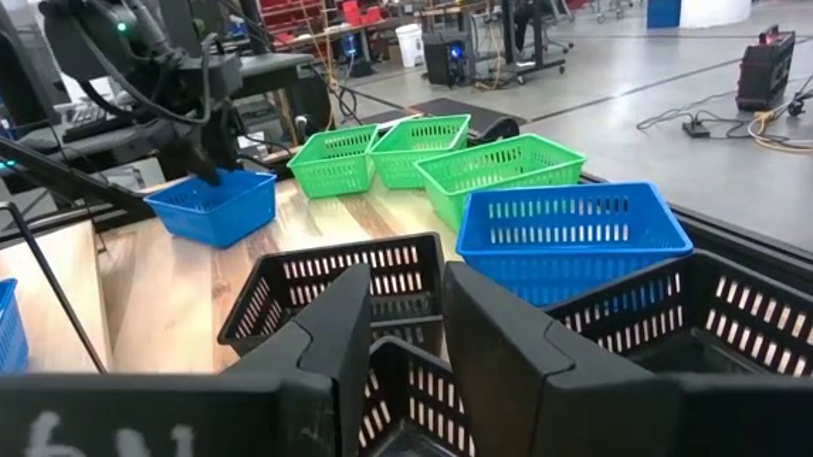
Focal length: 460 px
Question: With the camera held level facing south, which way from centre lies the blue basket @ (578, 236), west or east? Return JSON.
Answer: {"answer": "west"}

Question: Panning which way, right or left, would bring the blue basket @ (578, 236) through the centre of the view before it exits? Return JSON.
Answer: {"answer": "right"}

